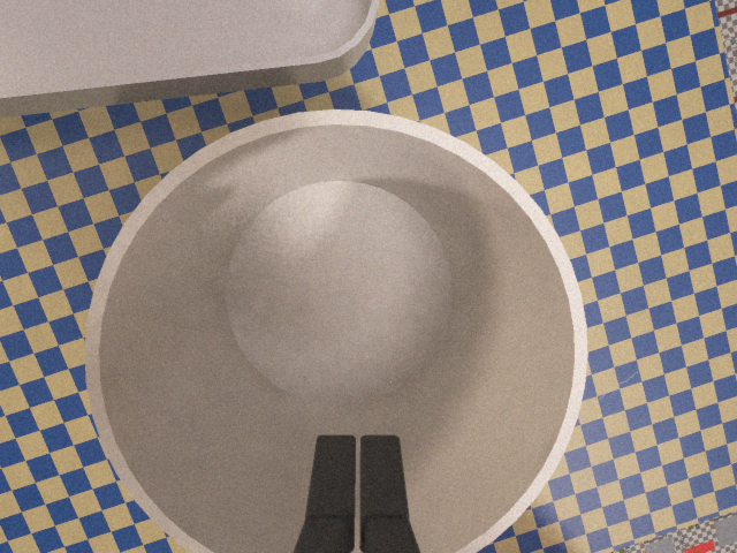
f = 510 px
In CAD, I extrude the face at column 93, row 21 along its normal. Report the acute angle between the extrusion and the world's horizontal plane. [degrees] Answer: 90
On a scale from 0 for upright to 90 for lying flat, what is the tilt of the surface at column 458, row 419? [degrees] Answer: 5
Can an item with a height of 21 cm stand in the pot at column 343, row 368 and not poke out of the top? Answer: Nope.
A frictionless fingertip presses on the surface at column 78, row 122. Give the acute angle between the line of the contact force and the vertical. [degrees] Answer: 0
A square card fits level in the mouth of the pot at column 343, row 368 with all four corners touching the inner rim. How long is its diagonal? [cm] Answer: 12
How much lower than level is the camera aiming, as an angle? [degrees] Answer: 81
